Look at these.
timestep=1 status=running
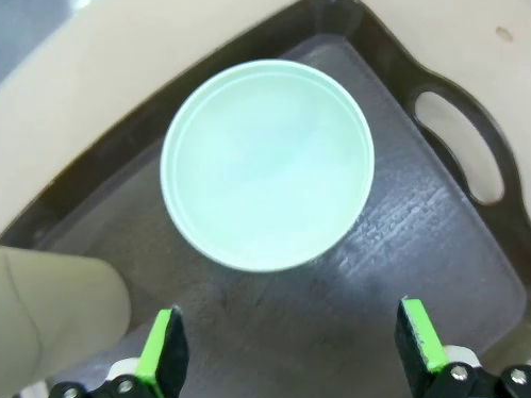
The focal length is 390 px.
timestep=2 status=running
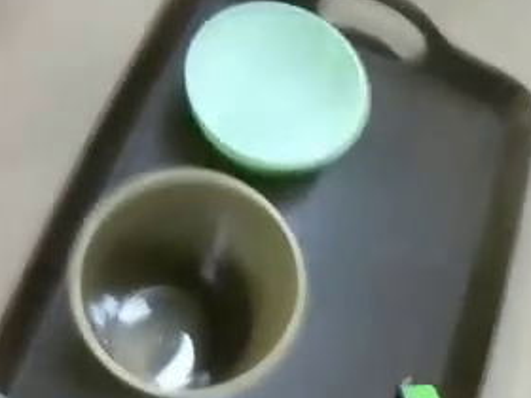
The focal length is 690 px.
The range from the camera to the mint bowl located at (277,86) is 423 millimetres.
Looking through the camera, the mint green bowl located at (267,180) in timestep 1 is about 213 millimetres away.
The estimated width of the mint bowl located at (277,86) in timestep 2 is 118 millimetres.
